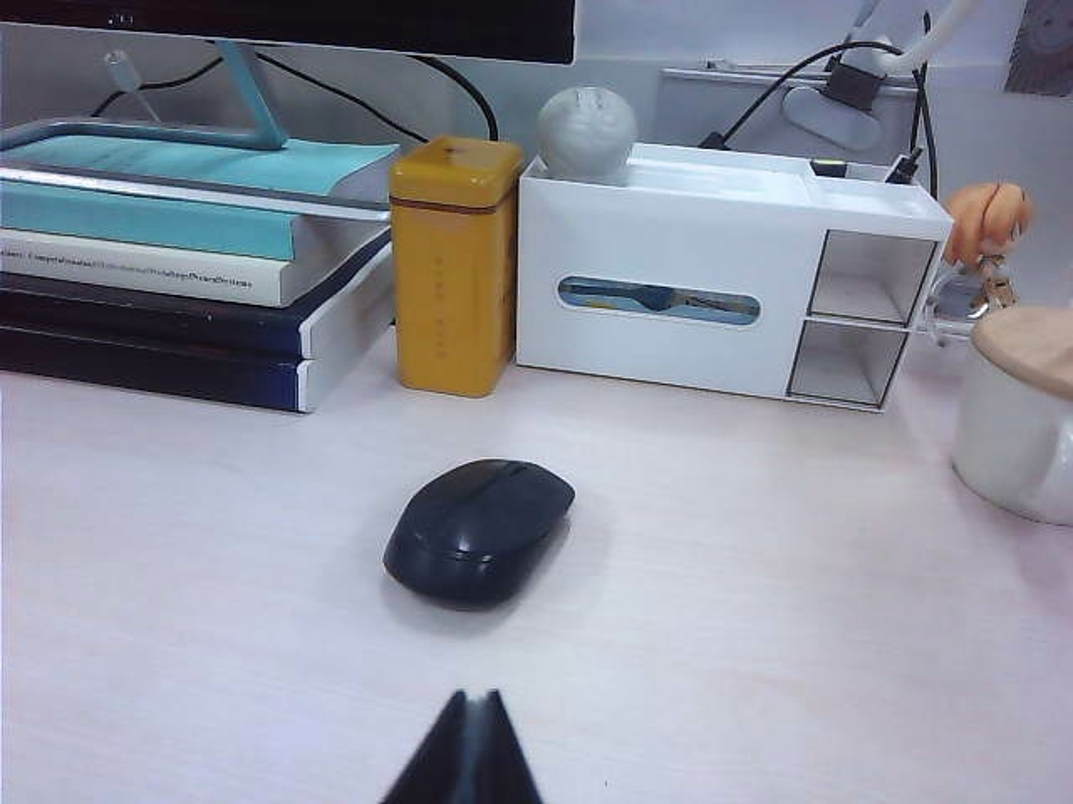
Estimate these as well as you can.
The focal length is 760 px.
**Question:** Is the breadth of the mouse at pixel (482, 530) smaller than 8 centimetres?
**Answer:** yep

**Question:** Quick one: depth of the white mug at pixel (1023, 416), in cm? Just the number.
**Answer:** 35.5

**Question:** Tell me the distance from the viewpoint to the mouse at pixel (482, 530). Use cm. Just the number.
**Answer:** 30.7

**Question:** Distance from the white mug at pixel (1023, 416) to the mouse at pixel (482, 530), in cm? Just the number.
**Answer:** 25.6

